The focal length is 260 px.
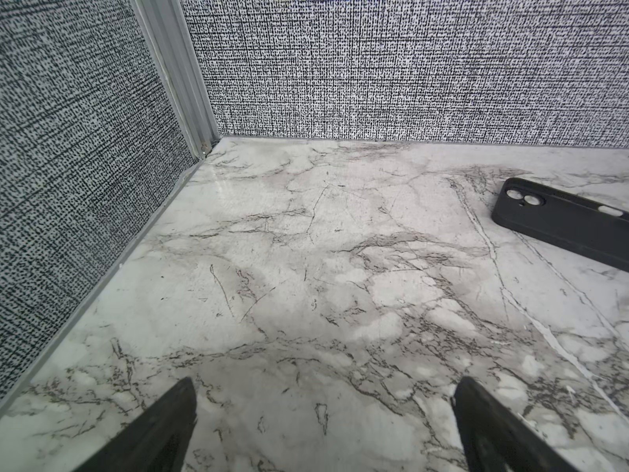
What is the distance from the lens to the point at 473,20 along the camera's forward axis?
33.3cm

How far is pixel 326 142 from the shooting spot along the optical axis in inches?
15.83

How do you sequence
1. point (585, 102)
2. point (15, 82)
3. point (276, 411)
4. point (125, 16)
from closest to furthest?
point (276, 411) → point (15, 82) → point (125, 16) → point (585, 102)

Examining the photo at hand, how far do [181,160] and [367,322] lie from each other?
1.304 feet

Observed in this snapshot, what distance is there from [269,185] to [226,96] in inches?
7.98

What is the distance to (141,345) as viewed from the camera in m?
0.205

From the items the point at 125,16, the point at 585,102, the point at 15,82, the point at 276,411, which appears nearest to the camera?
the point at 276,411

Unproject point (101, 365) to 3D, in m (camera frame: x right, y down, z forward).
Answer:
(-0.158, 0.089, 0.197)

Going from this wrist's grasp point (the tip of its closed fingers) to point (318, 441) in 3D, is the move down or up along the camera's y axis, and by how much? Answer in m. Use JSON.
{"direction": "down", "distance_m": 0.063}

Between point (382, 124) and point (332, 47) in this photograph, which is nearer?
point (332, 47)

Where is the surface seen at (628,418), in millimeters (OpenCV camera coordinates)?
(192, 104, 153)

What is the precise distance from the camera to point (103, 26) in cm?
30.8

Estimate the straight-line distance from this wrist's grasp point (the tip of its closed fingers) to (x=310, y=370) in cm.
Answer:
9.8

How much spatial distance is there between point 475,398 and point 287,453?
12.4 centimetres

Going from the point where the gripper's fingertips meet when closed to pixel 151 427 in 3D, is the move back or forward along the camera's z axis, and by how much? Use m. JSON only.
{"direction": "back", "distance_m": 0.018}

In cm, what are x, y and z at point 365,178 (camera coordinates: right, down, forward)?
(6.5, -6.7, 33.4)

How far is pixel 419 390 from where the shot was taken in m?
0.171

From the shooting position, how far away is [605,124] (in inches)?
14.69

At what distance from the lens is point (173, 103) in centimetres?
41.9

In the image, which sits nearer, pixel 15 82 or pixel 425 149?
pixel 15 82

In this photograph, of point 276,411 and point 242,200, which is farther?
point 242,200

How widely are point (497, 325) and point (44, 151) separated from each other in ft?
1.383

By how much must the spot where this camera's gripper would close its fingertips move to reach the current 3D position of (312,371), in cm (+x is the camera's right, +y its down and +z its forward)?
(-0.3, 3.6, 9.1)

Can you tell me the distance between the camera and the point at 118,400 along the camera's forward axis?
0.180m

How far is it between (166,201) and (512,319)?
1.219 feet

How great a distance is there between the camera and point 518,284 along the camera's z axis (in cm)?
21.9

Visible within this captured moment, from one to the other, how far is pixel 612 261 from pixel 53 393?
0.454 metres
